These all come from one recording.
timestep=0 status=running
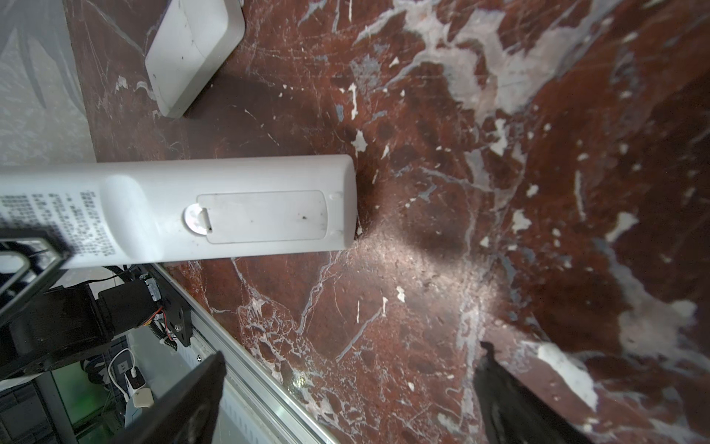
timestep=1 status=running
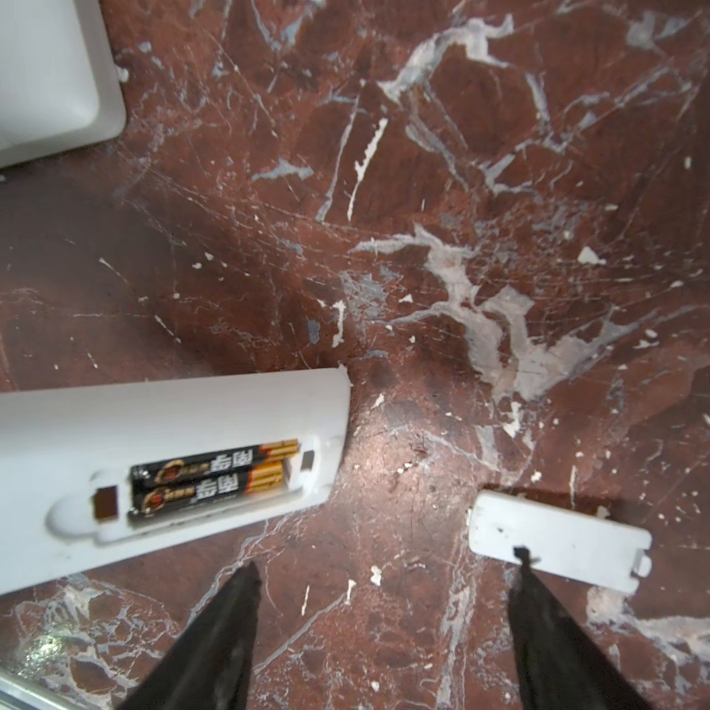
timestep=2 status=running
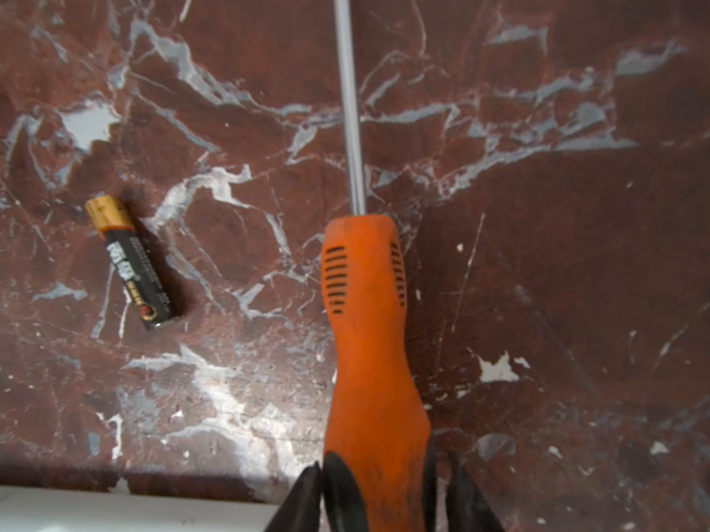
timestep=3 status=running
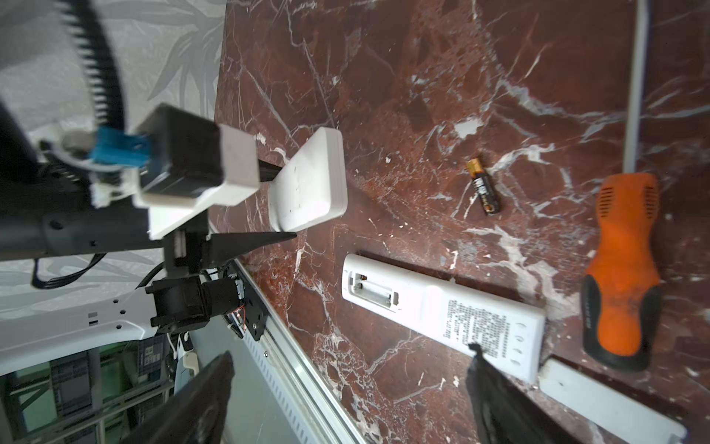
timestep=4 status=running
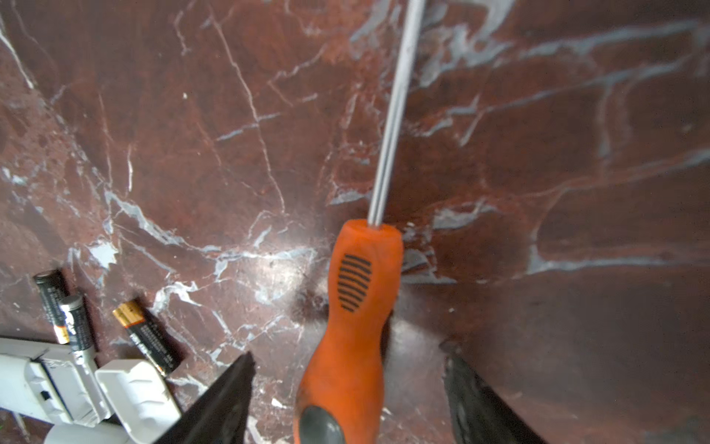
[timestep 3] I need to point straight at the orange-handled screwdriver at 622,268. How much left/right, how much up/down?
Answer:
154 mm right, then 5 mm up.
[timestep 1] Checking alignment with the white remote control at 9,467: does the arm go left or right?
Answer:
Left.
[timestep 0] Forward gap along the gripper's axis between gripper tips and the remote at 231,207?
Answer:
Approx. 48 mm.
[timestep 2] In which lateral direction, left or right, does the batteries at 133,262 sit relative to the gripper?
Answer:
Left.
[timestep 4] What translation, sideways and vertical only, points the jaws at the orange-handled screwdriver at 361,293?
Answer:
5 mm right, then 37 mm up.
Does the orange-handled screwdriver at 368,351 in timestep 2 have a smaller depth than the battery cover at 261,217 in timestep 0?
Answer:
Yes.
